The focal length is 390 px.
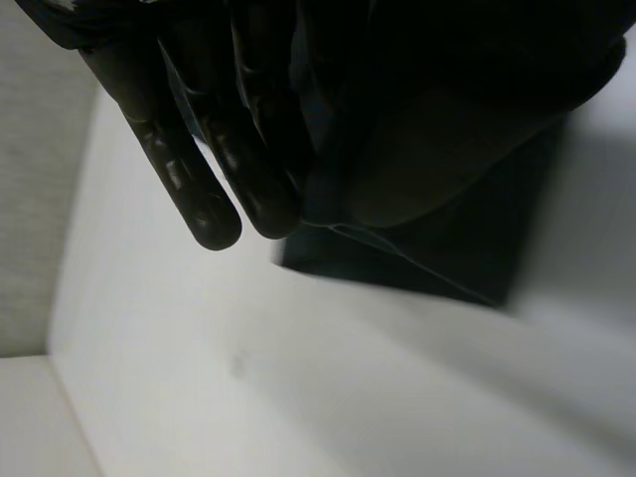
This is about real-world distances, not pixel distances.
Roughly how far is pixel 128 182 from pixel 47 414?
0.37 m

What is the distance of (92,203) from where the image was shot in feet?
2.10

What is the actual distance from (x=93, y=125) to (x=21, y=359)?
43.9 cm

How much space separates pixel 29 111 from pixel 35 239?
0.22 meters

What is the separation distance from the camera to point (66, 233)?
28.05 inches

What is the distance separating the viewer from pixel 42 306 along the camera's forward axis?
2.356 ft

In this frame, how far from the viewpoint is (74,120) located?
67.6 centimetres

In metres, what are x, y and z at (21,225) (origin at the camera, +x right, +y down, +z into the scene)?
(-0.511, -0.029, 0.664)

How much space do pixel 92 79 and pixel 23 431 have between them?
56.9 centimetres

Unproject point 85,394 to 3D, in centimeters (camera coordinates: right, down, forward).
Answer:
(-34.2, 22.4, 56.8)

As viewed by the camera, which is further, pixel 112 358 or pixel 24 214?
pixel 24 214

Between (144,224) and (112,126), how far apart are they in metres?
0.23

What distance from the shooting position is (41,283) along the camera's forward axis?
2.319ft

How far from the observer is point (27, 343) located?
2.351 ft

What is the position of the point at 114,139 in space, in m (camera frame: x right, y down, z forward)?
(-0.320, -0.160, 0.607)

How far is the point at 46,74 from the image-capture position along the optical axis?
0.63m

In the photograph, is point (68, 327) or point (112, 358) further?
point (68, 327)

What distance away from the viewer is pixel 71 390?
618 mm

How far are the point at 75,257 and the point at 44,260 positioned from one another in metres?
0.08

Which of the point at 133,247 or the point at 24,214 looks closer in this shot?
the point at 133,247

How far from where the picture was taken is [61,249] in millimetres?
715
